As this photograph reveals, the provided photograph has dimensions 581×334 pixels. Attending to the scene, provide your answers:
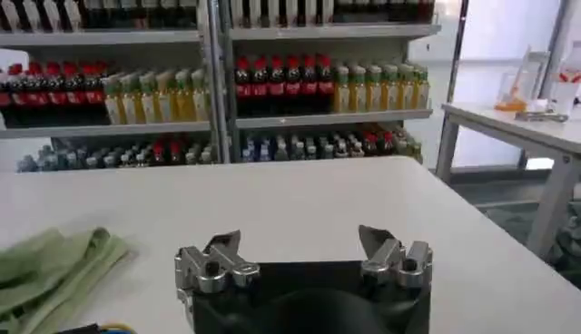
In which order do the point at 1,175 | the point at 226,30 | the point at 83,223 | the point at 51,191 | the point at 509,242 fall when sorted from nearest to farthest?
the point at 509,242, the point at 83,223, the point at 51,191, the point at 1,175, the point at 226,30

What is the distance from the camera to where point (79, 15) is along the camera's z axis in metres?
1.158

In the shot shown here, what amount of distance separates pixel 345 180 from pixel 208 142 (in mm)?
1105

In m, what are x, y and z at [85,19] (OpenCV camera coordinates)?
(-0.827, -0.608, 1.180)

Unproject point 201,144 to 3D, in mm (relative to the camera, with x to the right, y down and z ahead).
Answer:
(-455, -139, 1484)

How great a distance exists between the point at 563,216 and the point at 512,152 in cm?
172.3

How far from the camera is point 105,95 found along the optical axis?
124.9cm

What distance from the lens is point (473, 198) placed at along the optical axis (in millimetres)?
2030

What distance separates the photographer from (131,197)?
50.9 centimetres

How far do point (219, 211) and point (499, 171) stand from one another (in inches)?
96.01

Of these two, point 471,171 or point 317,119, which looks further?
point 471,171

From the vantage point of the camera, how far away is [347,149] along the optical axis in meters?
1.424

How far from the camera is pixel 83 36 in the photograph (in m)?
1.152

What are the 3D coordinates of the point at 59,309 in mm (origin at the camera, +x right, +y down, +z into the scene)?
(-229, 133, 291)

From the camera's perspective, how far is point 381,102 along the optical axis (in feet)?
4.439

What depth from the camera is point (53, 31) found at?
1187 millimetres

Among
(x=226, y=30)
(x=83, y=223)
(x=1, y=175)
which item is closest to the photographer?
(x=83, y=223)

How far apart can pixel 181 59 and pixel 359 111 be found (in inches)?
35.60

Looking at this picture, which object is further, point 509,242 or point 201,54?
point 201,54

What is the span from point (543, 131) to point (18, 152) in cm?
267.0

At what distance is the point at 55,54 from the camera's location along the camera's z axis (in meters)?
1.430

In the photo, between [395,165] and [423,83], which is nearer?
[395,165]

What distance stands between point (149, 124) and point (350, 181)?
1.038 meters
